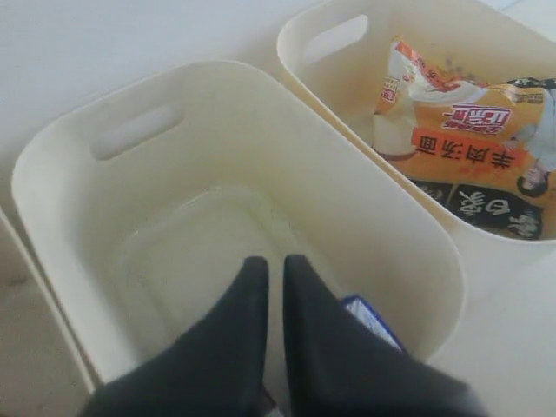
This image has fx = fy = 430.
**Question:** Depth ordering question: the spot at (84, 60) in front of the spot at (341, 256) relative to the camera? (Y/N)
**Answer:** Y.

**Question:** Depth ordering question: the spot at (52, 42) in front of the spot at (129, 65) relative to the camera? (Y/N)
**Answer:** Y.

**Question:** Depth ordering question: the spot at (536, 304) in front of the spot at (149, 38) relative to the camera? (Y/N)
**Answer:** N.

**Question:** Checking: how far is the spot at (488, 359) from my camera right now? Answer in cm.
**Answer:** 32.0

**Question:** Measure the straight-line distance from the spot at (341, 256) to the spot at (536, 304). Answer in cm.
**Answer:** 16.2

